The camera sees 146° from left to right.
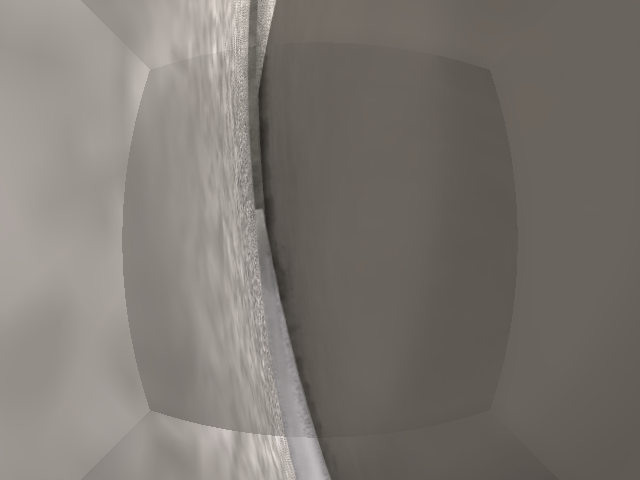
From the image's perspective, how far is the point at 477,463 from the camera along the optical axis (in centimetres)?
7.2

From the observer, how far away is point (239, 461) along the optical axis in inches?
4.39

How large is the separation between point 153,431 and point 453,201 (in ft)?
0.444

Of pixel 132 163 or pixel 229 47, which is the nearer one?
pixel 132 163

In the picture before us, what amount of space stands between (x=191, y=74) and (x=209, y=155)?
3.34 inches

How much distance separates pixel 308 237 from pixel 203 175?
26.2cm

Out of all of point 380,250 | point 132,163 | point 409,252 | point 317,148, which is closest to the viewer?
point 132,163

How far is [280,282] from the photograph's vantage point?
1382 millimetres

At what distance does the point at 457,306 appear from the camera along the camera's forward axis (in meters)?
0.099

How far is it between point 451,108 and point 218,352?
19.1 centimetres

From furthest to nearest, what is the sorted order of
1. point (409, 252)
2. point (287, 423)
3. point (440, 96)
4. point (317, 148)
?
point (287, 423), point (317, 148), point (409, 252), point (440, 96)

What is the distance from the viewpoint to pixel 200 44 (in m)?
0.138

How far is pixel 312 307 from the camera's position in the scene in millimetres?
466

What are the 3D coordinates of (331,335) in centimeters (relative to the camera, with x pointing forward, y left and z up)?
(34.2, -1.6, -13.7)

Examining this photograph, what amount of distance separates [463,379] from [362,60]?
8.22 inches

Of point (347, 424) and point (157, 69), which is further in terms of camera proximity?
point (347, 424)

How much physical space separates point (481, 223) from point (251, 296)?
0.565 meters

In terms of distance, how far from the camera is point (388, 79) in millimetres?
126

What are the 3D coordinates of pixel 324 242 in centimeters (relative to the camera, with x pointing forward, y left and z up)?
(32.2, -0.6, -0.3)

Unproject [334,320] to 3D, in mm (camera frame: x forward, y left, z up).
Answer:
(317, -19, -105)

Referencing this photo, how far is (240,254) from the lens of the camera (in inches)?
17.38

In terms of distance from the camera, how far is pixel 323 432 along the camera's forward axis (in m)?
0.571

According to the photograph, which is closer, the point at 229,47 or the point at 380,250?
the point at 380,250
